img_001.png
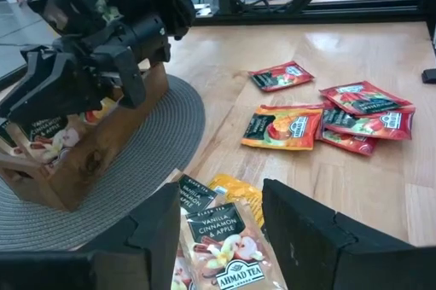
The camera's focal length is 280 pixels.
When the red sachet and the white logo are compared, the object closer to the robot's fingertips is the white logo.
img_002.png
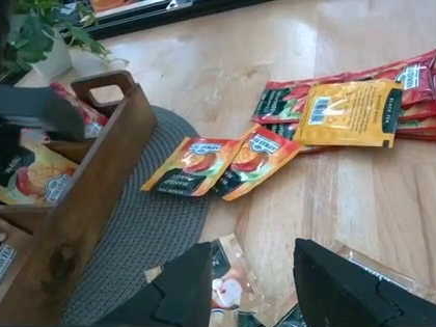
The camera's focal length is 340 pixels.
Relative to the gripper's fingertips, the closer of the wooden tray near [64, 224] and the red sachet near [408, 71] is the wooden tray.
